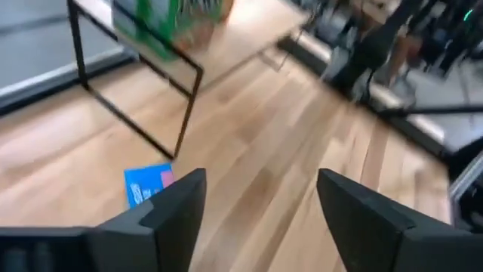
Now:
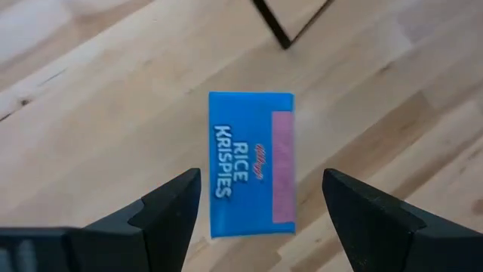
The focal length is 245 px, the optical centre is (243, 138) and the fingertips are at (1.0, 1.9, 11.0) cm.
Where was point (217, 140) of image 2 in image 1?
[132, 192]
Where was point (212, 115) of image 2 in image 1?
[127, 180]
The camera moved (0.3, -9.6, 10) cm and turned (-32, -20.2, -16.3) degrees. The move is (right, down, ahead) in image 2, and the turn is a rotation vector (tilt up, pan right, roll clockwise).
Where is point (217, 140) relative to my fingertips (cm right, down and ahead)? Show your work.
Match in image 1: (132, 192)
Lens distortion: small
Corrected for the turn = (132, 192) rotated by (32, 20.2, 16.3) degrees = (232, 32)
Shift in y = 32 - 140 = -108 px
Pixels from centre = 32 - 138 = -106 px
Depth = (focal length * move down - pixels from centre * move ahead) / shift = (245 * (-9.6) - (-106) * 10) / (-108) = (-2352 - (-1060)) / (-108) = -1292 / (-108) = 12.0 cm
Right of the camera = (x - centre x) * depth / focal length = (217 - 243) * 12.0 / 245 = -1.3 cm
Down from the camera = (y - centre y) * depth / focal length = (140 - 138) * 12.0 / 245 = 0.1 cm
From the fingertips = (right, down, depth) - fingertips = (-1.3, 0.1, 12.0) - (1.0, 1.9, 11.0) = (-2.3, -1.8, 1.0) cm
Would closing now pinch that exact spot? maybe
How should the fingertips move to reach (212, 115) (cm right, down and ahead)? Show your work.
Match in image 1: (127, 180)
Lens distortion: small
Corrected for the turn = (127, 180) rotated by (32, 20.2, 16.3) degrees = (229, 18)
Shift in y = 18 - 115 = -97 px
Pixels from centre = 18 - 138 = -120 px
Depth = (focal length * move down - pixels from centre * move ahead) / shift = (245 * (-9.6) - (-120) * 10) / (-97) = (-2352 - (-1200)) / (-97) = -1152 / (-97) = 11.9 cm
Right of the camera = (x - centre x) * depth / focal length = (212 - 243) * 11.9 / 245 = -1.5 cm
Down from the camera = (y - centre y) * depth / focal length = (115 - 138) * 11.9 / 245 = -1.1 cm
From the fingertips = (right, down, depth) - fingertips = (-1.5, -1.1, 11.9) - (1.0, 1.9, 11.0) = (-2.5, -3.0, 0.9) cm
Would closing now pinch that exact spot? no
